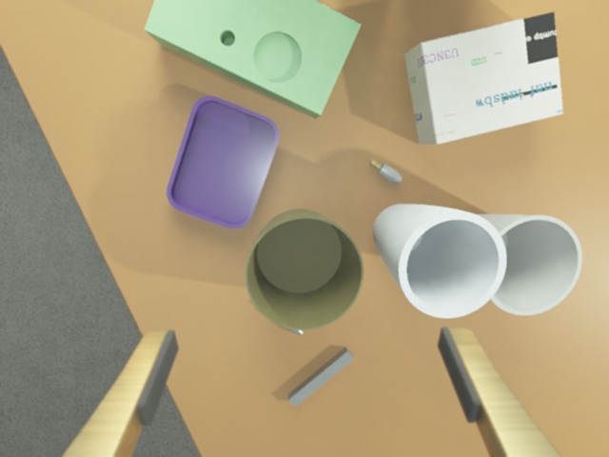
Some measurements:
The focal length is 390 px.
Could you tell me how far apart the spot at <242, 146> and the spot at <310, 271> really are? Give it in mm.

126 millimeters.

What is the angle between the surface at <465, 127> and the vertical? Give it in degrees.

90 deg.

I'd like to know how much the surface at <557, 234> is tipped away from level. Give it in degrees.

81 deg.

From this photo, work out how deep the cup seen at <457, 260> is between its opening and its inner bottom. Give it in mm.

104 millimeters.

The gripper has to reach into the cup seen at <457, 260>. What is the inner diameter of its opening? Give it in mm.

61 millimeters.

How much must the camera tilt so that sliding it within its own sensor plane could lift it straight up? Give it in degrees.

78 deg.

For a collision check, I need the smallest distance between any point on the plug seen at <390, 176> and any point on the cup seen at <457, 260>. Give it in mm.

18 millimeters.

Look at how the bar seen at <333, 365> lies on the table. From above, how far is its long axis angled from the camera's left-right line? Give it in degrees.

41 deg.

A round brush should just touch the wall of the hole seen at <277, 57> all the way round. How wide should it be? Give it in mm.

35 millimeters.

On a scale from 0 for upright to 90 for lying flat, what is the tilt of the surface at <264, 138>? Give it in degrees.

90 deg.

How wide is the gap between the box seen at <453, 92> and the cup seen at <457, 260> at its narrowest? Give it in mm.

48 millimeters.

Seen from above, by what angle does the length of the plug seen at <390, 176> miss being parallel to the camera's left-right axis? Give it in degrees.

33 deg.

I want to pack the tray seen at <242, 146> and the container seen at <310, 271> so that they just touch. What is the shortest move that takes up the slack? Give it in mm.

12 millimeters.

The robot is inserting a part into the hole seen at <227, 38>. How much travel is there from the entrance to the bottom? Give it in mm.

20 millimeters.

